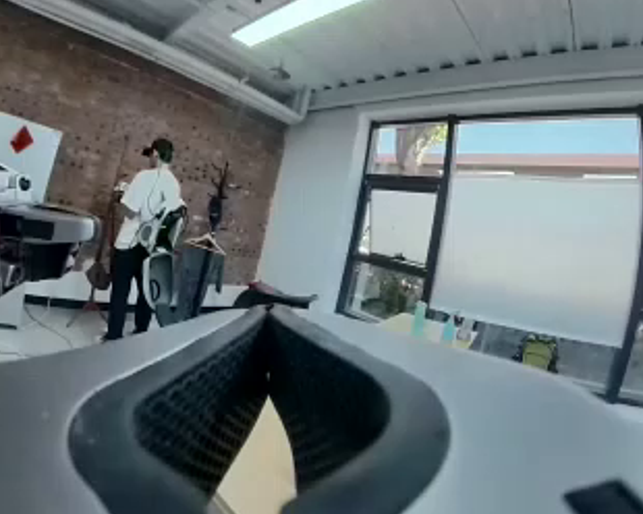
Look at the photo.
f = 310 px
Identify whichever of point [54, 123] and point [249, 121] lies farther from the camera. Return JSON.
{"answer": "point [249, 121]"}
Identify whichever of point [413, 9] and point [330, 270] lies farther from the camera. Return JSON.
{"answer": "point [330, 270]"}
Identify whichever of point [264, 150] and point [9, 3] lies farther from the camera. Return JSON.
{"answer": "point [264, 150]"}
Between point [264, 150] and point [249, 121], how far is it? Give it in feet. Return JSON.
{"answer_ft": 1.3}
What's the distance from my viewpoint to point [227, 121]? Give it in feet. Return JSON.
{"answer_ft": 10.3}
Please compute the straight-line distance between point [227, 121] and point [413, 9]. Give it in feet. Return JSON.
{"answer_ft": 7.4}
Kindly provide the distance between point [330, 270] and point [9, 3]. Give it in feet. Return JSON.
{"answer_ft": 13.0}
